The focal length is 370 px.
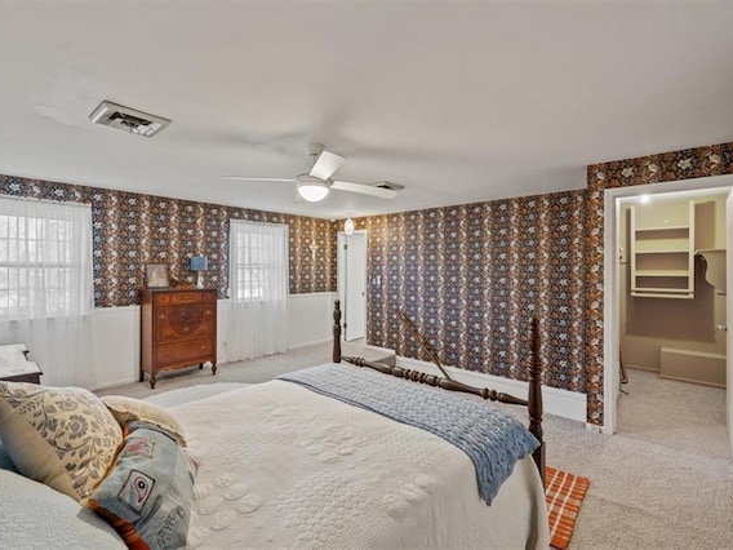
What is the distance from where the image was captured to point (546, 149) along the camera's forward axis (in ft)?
9.25

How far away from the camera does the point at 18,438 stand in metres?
0.99

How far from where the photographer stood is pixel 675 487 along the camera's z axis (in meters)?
2.59

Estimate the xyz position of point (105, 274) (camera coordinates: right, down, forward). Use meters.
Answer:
(-3.15, -0.01, 4.31)

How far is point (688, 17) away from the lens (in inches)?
54.7

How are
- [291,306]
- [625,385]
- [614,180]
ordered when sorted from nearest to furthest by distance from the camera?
1. [614,180]
2. [625,385]
3. [291,306]

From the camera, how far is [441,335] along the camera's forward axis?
5281mm

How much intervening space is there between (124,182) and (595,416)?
530 centimetres

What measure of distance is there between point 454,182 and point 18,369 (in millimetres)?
3866

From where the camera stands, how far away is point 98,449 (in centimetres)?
109

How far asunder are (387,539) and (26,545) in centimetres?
87

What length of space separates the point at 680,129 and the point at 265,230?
5.07m

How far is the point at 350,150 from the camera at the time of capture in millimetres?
2804

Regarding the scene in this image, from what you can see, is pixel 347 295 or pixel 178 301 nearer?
pixel 178 301

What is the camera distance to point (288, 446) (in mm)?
1528

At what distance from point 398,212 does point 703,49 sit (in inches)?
169

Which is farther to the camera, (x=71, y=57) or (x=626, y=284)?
(x=626, y=284)

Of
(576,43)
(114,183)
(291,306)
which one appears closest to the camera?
(576,43)

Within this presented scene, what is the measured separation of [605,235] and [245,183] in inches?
139

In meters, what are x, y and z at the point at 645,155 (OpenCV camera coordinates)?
(2.28, -0.98, 3.08)

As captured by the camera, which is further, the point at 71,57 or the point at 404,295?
the point at 404,295

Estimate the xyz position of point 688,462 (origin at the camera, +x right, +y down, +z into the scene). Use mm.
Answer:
(2469, 1443, 2906)

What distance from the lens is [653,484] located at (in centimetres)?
261
